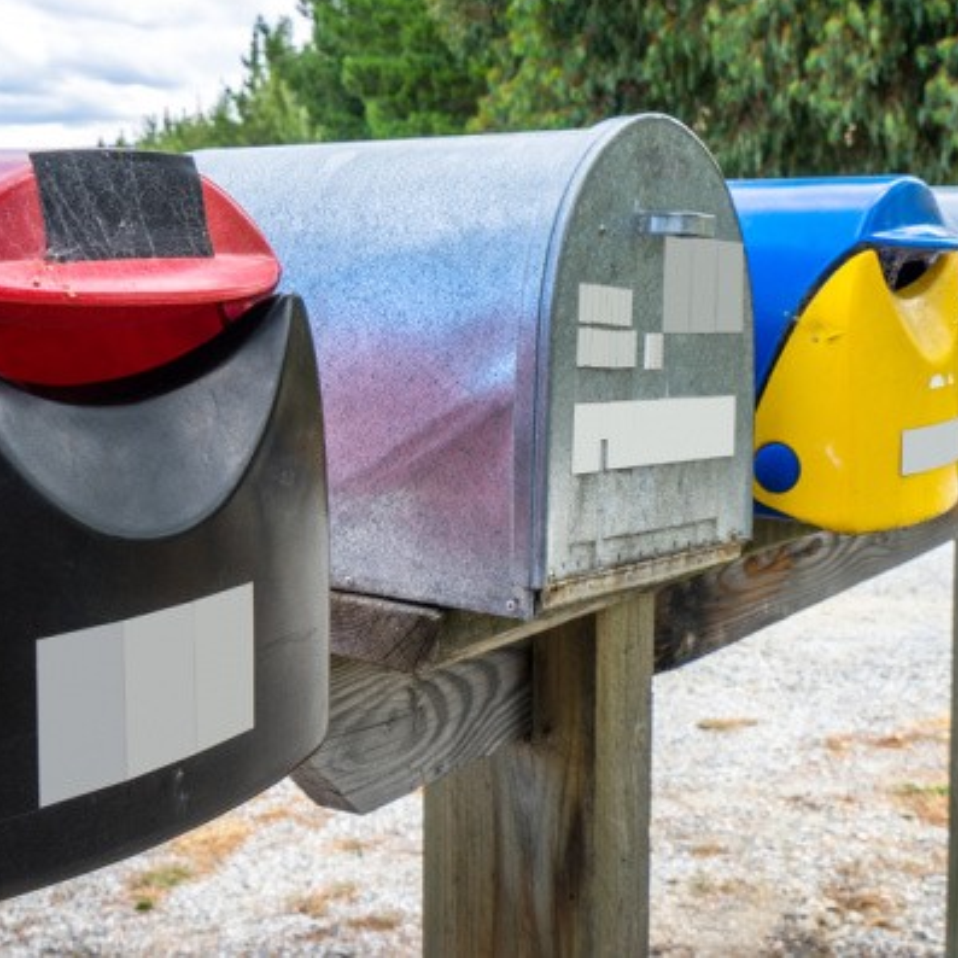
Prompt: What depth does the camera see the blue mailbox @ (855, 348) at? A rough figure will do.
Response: approximately 1.6 m

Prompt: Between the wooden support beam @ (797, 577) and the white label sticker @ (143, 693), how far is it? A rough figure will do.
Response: approximately 1.0 m

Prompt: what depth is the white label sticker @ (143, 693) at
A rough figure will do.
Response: approximately 1.0 m

